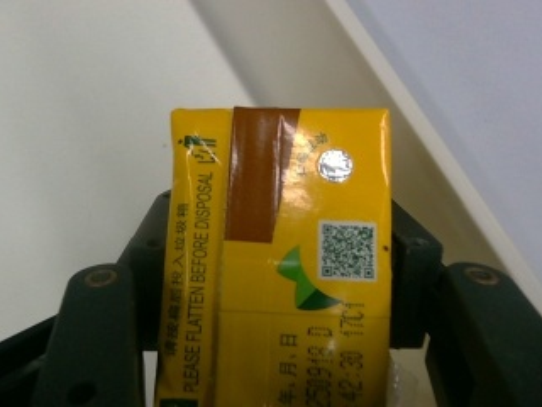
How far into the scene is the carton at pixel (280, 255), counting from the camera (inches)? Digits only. 2.9
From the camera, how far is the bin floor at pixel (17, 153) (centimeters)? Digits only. 17.5
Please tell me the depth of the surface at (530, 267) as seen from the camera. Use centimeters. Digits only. 16.9
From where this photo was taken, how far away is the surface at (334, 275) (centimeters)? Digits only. 7.3
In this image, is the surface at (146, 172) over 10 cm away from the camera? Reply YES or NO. YES
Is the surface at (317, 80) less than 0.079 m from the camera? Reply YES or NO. NO
